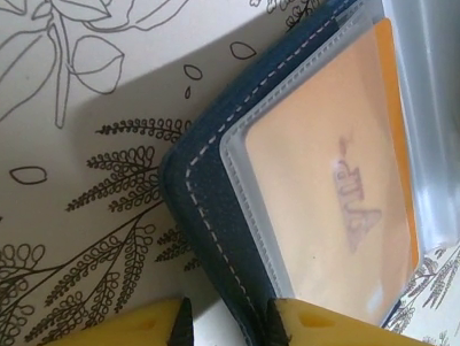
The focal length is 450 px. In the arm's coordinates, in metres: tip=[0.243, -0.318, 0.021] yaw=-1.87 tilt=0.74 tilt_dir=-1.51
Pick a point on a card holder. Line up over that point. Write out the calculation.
Card holder: pixel (233, 197)
Spot straight below the gripper: (224, 315)
Offset right in the picture: about 0.001 m
Offset up in the picture: about 0.027 m
Picture right, in the arm's axes = (cos(yaw), sin(yaw)) = (cos(-1.87), sin(-1.87)) = (-0.295, -0.956)
Picture up, in the arm's axes = (-sin(yaw), cos(yaw)) = (0.956, -0.295)
Move = offset right * picture right + offset up * picture up = 0.001 * (-0.295, -0.956) + 0.027 * (0.956, -0.295) = (0.026, -0.009) m
Goal = tip + move = (0.243, -0.318) + (0.026, -0.009) = (0.269, -0.327) m
Length of the move = sqrt(0.026^2 + (-0.009)^2) = 0.028 m
Already lined up (within 0.02 m)? 0.028 >= 0.02, so no
